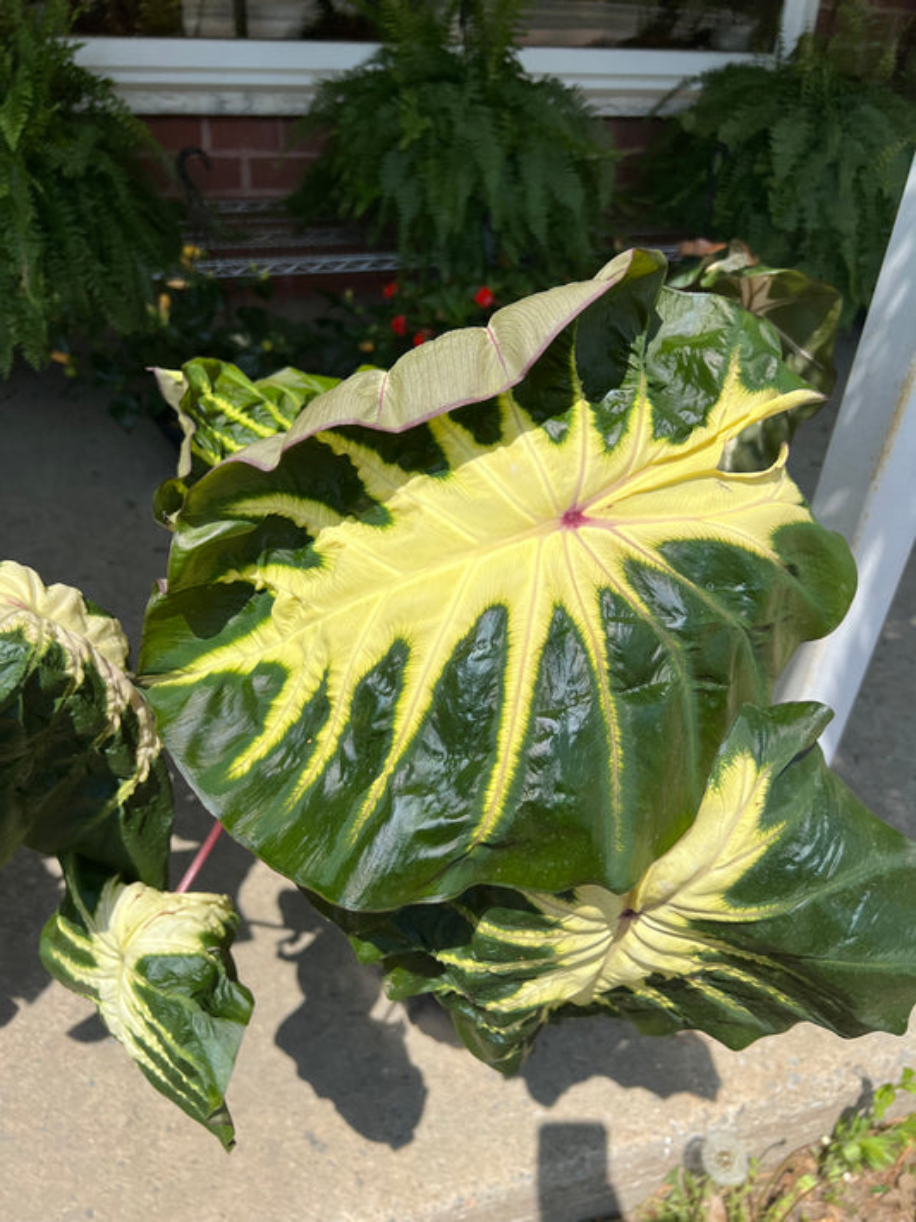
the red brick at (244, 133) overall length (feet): 0.6
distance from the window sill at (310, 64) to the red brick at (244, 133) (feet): 0.8
